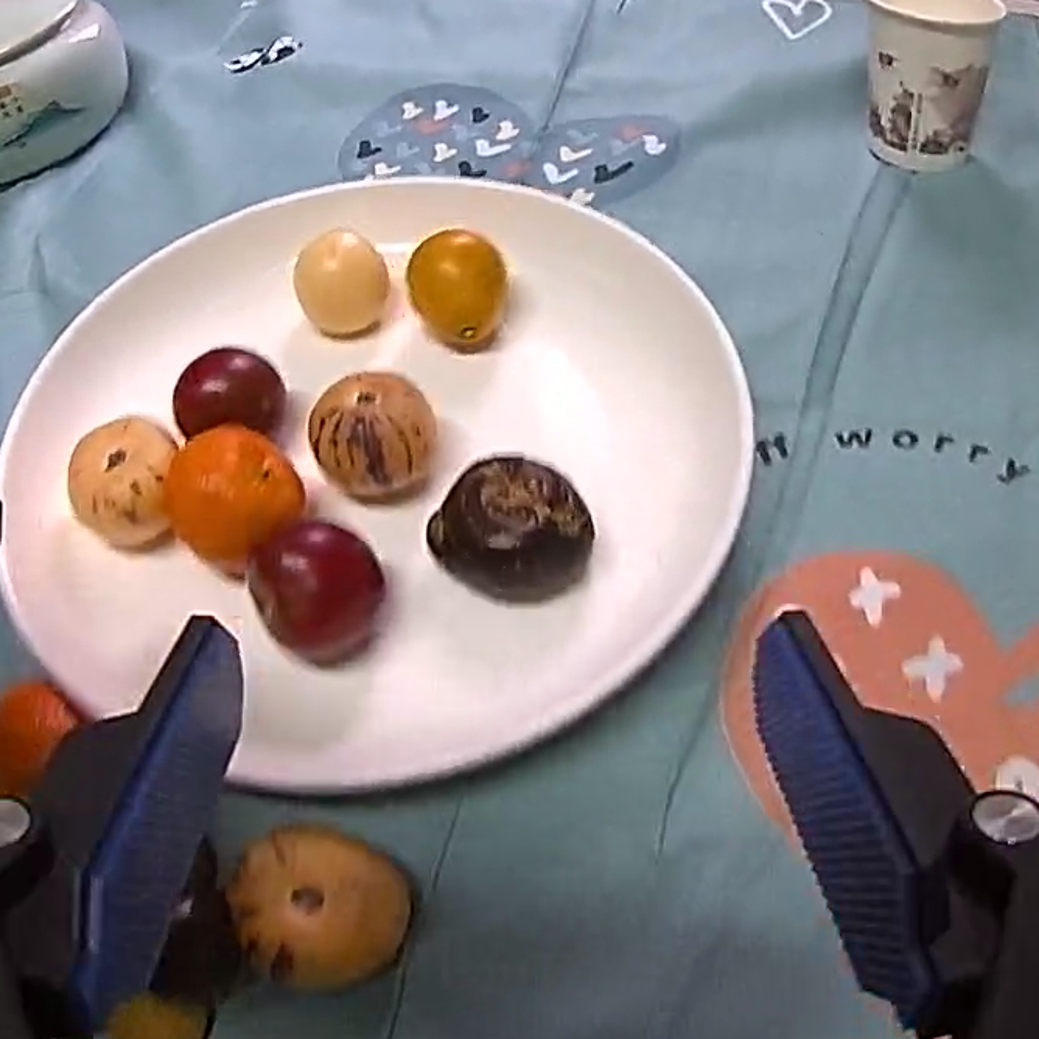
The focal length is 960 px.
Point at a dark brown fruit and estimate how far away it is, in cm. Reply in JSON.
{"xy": [514, 528], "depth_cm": 27.1}
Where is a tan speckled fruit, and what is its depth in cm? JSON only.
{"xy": [319, 906], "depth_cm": 20.5}
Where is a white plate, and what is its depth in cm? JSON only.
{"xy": [643, 369], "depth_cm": 33.2}
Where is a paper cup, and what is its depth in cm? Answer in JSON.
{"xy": [930, 73], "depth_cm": 38.9}
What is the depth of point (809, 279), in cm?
37.8
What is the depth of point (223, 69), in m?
0.53
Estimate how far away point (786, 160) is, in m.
0.43
